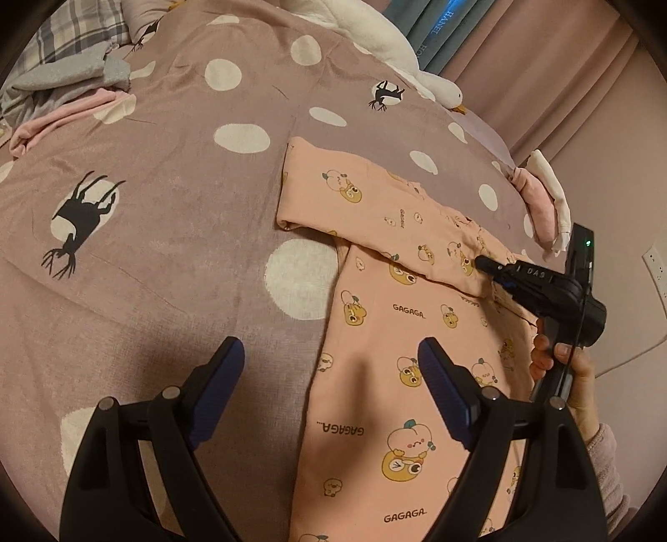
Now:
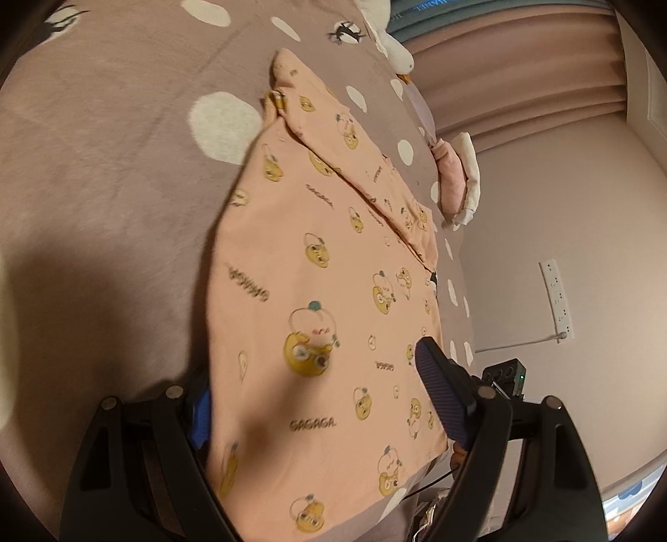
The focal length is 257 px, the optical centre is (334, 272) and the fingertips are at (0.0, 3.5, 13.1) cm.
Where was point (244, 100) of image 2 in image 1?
[312, 238]
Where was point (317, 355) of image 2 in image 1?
[411, 464]
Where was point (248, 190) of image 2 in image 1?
[332, 351]
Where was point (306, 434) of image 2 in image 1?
[398, 523]
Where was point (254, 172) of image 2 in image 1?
[338, 327]
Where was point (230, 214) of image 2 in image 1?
[318, 379]
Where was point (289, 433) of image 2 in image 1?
[383, 524]
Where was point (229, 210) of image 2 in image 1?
[317, 376]
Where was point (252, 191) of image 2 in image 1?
[336, 349]
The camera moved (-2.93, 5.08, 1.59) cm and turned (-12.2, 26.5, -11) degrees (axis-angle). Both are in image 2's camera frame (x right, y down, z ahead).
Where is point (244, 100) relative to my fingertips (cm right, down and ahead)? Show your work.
In image 1: (312, 238)
Lens distortion: too large to triangulate
Estimated depth: about 15.5 cm
Right of the camera: about -6.8 cm
Down from the camera: about -13.2 cm
Offset = (right, down, depth) - fingertips = (-6.8, -13.2, 15.5) - (0.0, 3.5, 13.1) = (-6.8, -16.7, 2.4) cm
Between the fingers? no
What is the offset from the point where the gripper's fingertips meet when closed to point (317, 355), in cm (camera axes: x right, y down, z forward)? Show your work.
In image 1: (411, 464)
Lens distortion: too large to triangulate
Estimated depth: about 14.5 cm
Right of the camera: about -1.0 cm
Down from the camera: about 4.9 cm
Offset = (right, down, depth) - fingertips = (-1.0, 4.9, 14.5) - (0.0, 3.5, 13.1) = (-1.0, 1.4, 1.4) cm
Between the fingers? maybe
